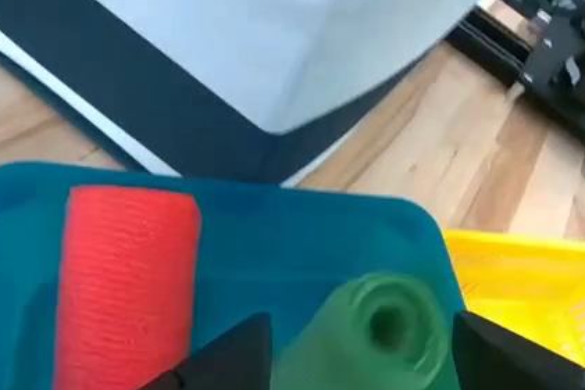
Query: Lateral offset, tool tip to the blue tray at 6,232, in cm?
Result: 12.8 cm to the left.
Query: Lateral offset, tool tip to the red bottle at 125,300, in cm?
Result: 7.6 cm to the left.
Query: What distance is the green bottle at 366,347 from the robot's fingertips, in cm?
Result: About 1.5 cm.
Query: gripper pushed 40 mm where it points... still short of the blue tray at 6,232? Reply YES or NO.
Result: YES.
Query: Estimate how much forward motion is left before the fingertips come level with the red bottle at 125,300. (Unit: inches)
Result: About 1.4 in.
